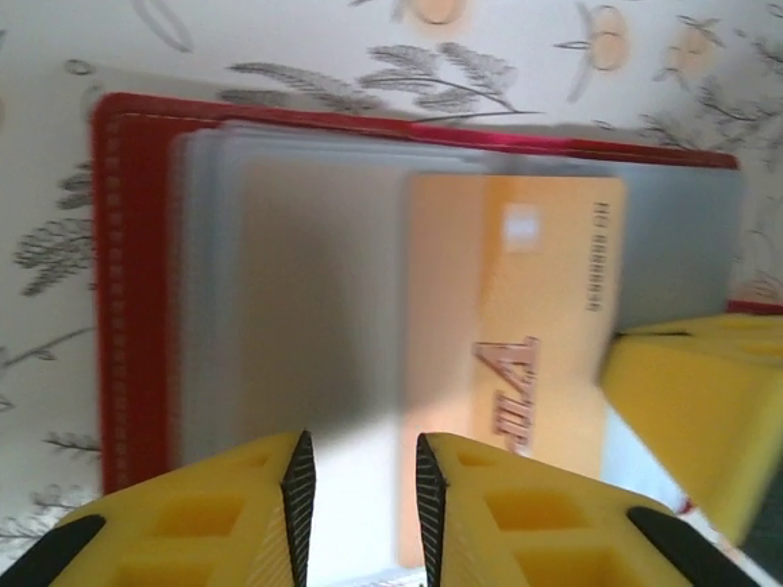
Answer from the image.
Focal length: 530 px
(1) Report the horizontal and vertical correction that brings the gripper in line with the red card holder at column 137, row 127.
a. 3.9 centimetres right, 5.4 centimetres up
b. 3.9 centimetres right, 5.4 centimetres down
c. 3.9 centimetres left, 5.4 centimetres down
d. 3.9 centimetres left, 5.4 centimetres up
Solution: d
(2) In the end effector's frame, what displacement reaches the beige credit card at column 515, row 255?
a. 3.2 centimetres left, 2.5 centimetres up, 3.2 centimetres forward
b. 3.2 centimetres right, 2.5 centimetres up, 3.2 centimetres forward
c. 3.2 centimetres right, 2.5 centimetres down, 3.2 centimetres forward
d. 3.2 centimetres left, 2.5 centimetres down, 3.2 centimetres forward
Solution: b
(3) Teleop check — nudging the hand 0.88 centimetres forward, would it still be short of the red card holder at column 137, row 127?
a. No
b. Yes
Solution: b
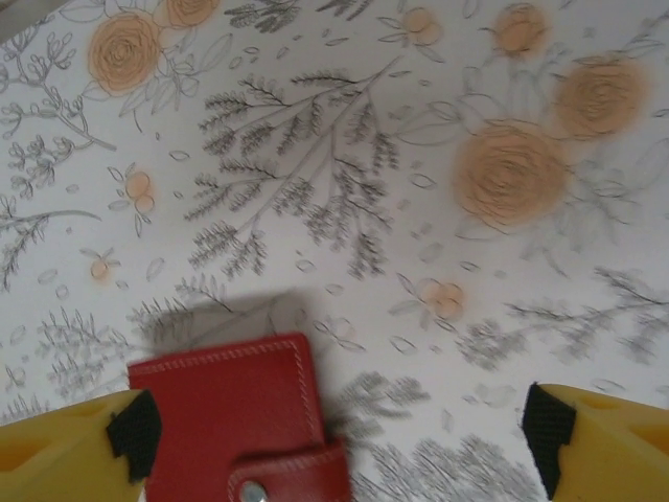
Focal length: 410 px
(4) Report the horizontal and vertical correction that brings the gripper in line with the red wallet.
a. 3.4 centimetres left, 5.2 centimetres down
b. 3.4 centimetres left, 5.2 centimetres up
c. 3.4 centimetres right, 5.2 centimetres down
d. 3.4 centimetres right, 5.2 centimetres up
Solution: a
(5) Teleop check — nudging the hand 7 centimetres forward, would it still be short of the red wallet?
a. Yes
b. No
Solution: b
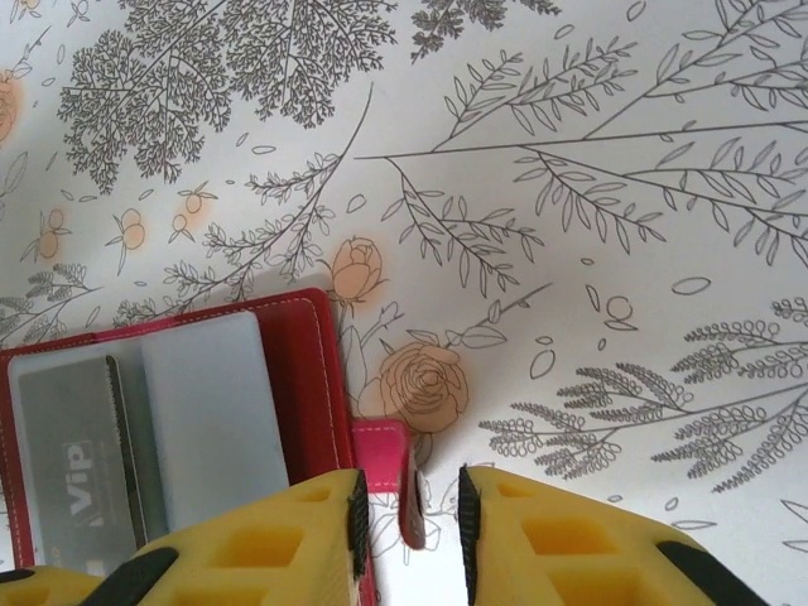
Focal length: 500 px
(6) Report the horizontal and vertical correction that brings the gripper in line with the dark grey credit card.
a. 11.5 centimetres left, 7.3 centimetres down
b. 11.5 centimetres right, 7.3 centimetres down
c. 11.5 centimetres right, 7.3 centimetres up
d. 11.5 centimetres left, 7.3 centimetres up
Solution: a
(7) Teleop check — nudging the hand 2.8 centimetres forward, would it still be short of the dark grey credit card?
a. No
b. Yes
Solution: b
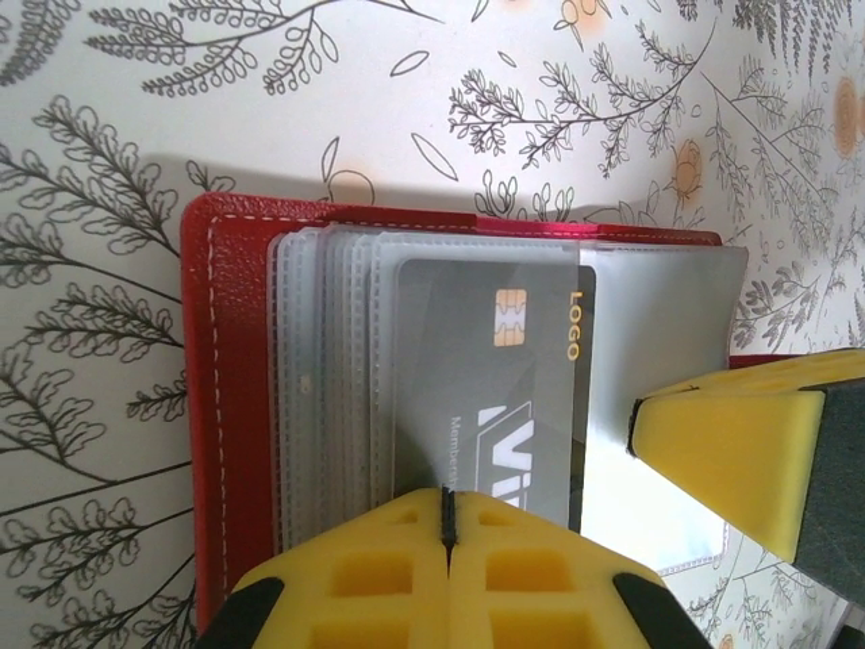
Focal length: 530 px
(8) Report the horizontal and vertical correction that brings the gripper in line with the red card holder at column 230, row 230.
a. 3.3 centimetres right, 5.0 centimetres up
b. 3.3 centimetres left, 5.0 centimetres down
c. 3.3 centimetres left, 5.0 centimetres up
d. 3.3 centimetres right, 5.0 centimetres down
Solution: c
